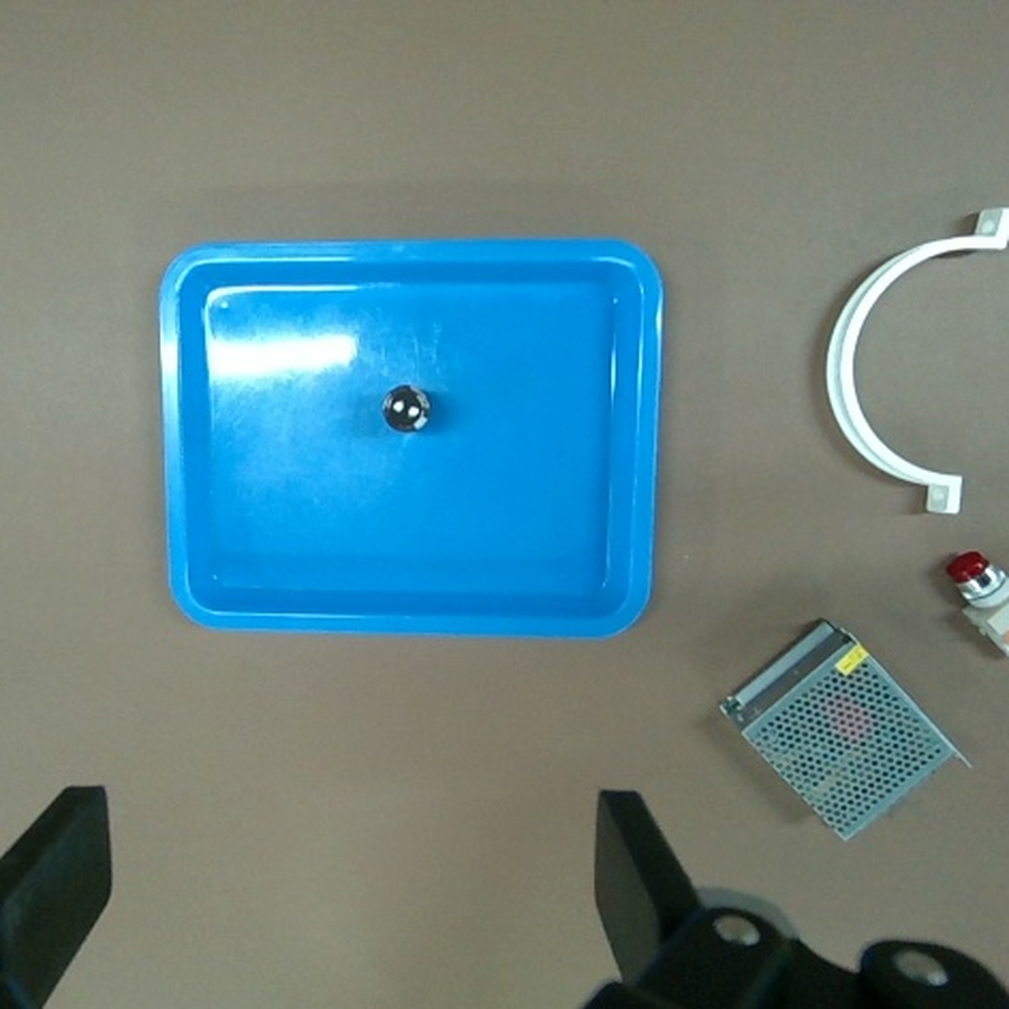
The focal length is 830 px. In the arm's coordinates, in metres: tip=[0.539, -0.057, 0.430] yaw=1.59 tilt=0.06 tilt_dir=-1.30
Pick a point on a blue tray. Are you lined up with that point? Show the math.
Blue tray: pixel (499, 518)
Spot straight below the gripper: (429, 545)
Error right in the image ≈ 0.049 m
Error up in the image ≈ 0.019 m
Image right, in the arm's axes = (cos(yaw), sin(yaw)) = (cos(1.59), sin(1.59)) = (-0.019, 1.000)
Image up, in the arm's axes = (-sin(yaw), cos(yaw)) = (-1.000, -0.019)
Move = error right · image right + error up · image up = 0.049 · (-0.019, 1.000) + 0.019 · (-1.000, -0.019) = (-0.020, 0.049) m
New position = tip + move = (0.539, -0.057) + (-0.020, 0.049) = (0.519, -0.008) m
Length of the move = √((-0.020)² + 0.049²) = 0.053 m
Lined up (within 0.02 m)? 0.053 ≥ 0.02, so no
